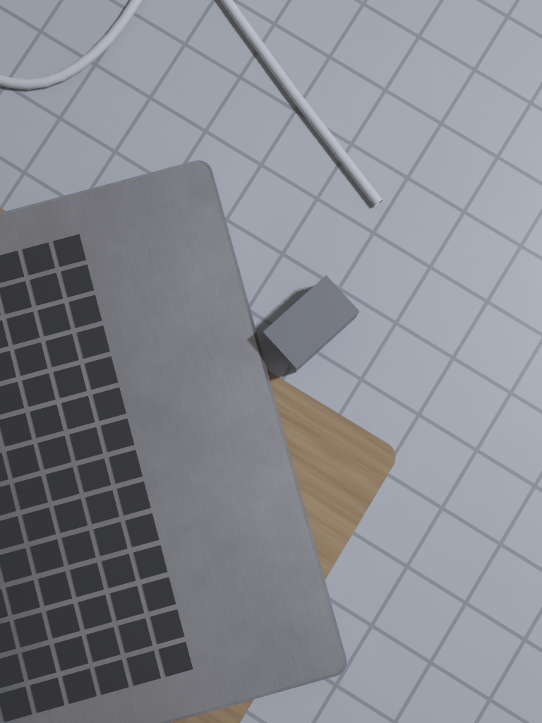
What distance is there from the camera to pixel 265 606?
0.660 metres

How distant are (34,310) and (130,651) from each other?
0.207 m

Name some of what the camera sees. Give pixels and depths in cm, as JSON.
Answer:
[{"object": "block", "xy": [310, 323], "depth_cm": 66.3}]

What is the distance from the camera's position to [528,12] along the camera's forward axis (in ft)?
2.331

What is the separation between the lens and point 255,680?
0.655 meters

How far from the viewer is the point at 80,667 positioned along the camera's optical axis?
0.656 m

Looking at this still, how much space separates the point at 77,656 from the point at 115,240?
243 millimetres

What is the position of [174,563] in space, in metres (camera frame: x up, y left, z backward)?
(-0.117, 0.056, -0.662)

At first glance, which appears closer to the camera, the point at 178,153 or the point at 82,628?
the point at 82,628

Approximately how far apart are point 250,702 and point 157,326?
226 mm

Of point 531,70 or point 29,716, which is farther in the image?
point 531,70

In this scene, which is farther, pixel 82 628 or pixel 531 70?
pixel 531 70

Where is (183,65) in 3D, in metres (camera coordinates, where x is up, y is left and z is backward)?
(0.183, 0.054, -0.707)

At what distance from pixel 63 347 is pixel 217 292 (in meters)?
0.096

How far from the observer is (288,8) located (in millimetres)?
711

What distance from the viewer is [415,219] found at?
69.7 cm

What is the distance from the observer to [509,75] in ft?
2.317

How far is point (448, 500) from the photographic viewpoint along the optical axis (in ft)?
2.226
